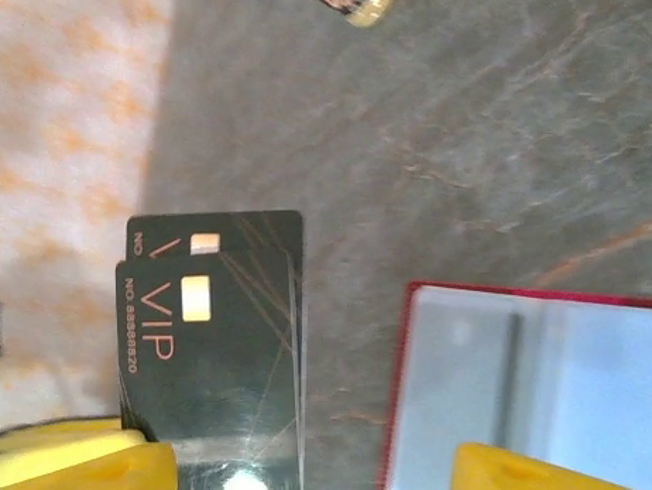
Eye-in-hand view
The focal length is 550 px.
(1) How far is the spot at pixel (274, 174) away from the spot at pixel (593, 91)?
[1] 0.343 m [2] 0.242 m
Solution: [2]
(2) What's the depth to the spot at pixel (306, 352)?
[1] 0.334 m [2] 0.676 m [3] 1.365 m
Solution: [1]
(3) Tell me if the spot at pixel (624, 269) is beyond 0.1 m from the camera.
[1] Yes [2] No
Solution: [1]
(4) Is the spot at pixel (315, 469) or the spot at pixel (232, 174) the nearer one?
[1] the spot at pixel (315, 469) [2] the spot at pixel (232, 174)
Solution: [1]
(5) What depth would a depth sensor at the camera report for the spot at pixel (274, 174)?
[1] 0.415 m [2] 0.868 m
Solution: [1]
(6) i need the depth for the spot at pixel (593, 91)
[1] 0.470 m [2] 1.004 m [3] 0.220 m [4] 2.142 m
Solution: [3]
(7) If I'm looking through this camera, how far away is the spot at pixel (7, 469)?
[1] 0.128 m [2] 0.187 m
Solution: [1]
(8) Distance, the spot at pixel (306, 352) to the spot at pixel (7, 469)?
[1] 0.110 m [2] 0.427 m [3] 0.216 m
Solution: [3]
